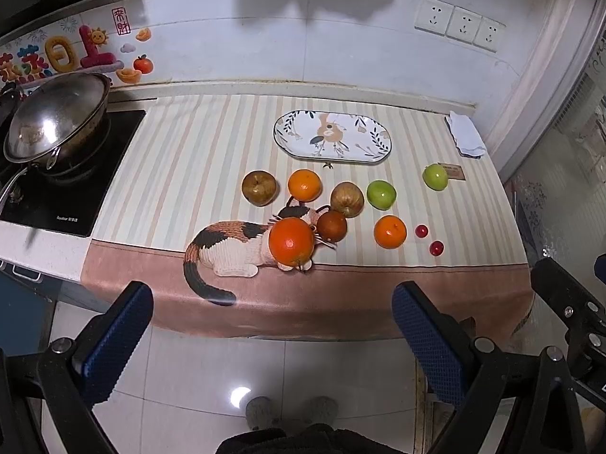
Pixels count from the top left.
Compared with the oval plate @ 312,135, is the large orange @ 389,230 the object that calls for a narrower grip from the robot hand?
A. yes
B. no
A.
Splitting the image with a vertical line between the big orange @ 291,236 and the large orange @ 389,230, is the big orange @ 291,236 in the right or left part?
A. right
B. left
B.
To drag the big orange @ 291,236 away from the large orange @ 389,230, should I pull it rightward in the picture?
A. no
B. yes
A.
